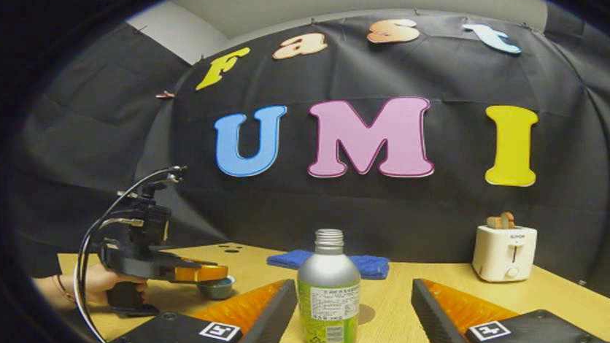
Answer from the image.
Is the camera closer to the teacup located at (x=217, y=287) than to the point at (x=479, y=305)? no
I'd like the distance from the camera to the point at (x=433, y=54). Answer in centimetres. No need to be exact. 57 cm
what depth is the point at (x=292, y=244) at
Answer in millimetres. 716 mm
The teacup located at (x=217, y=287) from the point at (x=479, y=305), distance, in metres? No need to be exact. 0.37 m
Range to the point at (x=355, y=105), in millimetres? 661 mm
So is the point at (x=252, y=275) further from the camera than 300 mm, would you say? yes
